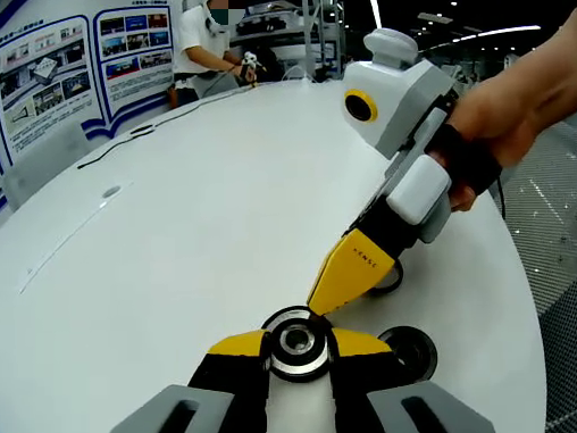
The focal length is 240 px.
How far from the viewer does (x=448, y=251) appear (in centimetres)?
18.6

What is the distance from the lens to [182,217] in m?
0.265

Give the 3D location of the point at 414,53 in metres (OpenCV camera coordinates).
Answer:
(0.087, -0.114, 0.123)

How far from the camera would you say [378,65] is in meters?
0.134

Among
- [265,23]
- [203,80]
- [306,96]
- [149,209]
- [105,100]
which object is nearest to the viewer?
[149,209]

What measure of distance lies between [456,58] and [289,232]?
21.547 feet

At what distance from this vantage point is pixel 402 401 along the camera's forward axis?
0.156ft

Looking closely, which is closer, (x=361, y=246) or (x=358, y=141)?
(x=361, y=246)

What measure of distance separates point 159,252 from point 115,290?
62 mm

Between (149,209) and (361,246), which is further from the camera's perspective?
(149,209)

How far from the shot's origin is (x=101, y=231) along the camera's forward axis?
260 millimetres

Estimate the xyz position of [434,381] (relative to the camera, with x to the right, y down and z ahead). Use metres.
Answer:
(0.089, 0.102, 0.102)

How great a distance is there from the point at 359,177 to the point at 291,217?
117 millimetres

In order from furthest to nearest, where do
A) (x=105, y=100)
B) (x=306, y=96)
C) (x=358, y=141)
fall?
(x=105, y=100) → (x=306, y=96) → (x=358, y=141)

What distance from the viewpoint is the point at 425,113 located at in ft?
0.401

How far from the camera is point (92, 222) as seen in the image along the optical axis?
0.926 feet

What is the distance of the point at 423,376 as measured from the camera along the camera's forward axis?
94 mm

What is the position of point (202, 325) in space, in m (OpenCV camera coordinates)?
(-0.063, 0.079, 0.154)

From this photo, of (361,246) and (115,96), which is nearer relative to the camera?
(361,246)

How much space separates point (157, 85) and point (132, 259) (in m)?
2.463

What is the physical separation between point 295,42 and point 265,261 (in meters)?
3.056

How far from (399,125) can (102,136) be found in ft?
7.491

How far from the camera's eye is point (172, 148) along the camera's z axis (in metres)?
0.492
